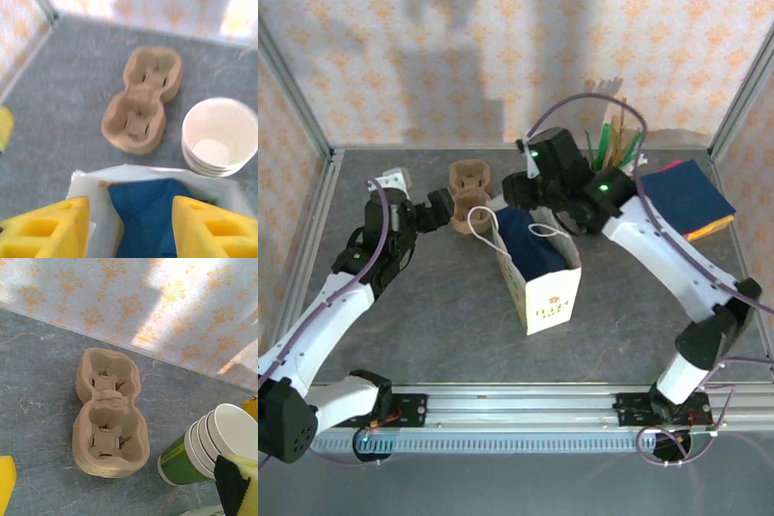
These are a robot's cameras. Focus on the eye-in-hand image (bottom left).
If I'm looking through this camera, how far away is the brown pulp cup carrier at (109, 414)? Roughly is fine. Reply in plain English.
Approximately 33 centimeters.
